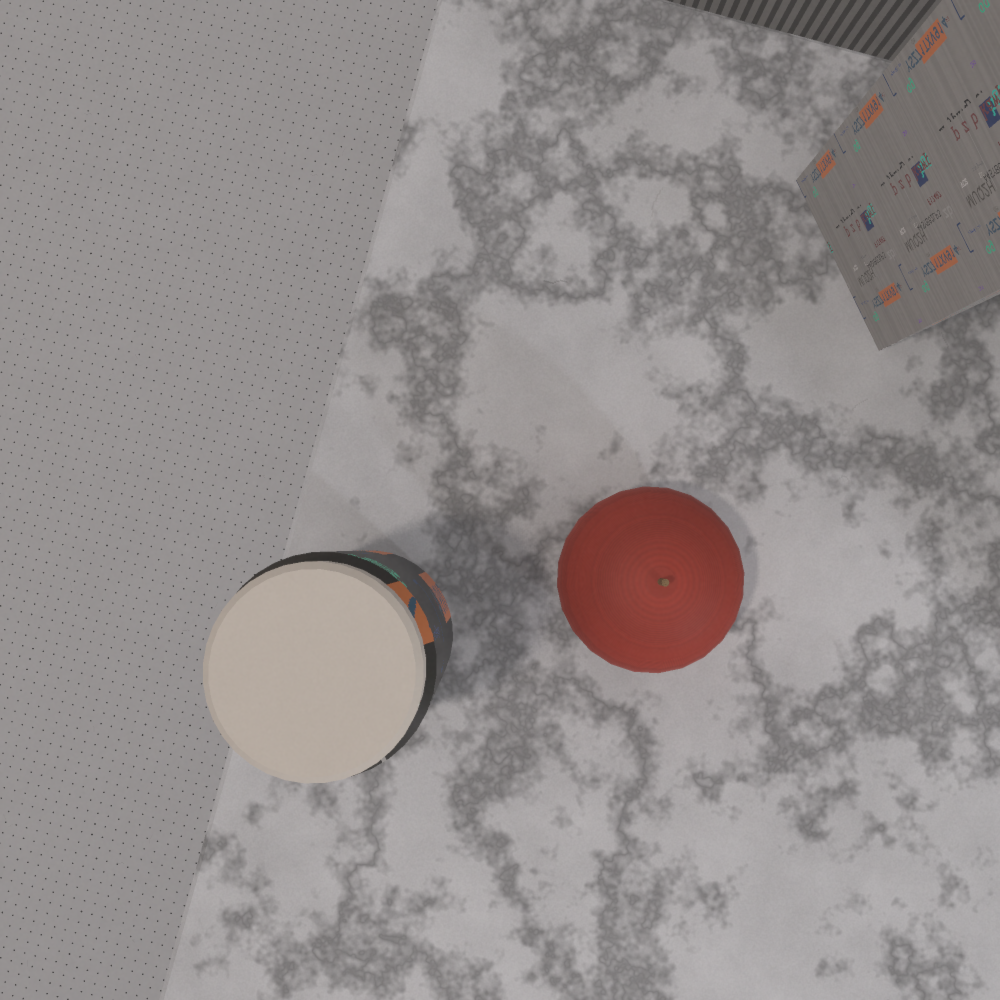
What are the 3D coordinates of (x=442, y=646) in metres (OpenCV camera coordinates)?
(-0.018, 0.046, 0.376)

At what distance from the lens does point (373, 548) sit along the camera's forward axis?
46.7cm

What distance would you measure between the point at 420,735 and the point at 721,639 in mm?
124

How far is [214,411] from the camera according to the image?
3.796 feet

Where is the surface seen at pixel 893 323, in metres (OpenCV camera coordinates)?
(0.146, -0.065, 0.443)

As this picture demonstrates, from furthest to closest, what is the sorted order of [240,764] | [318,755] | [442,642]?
[240,764], [442,642], [318,755]

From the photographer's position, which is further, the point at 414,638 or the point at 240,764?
the point at 240,764

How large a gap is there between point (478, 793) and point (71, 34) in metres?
0.997

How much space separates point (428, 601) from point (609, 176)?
0.197 metres

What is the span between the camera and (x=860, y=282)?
0.456 metres

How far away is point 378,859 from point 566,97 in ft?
1.008

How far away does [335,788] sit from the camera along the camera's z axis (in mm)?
463

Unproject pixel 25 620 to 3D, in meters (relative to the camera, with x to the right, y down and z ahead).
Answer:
(-0.456, 0.116, 1.149)

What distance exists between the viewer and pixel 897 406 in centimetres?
46.9

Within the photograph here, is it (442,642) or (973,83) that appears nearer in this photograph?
(973,83)

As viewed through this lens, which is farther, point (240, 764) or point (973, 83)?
point (240, 764)

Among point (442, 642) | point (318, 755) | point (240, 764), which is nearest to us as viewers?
point (318, 755)

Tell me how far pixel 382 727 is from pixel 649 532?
5.16 inches

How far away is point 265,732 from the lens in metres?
0.319

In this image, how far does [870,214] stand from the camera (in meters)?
0.419

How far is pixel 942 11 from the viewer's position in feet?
1.044

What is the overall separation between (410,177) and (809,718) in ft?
0.863

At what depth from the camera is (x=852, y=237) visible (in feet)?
1.455
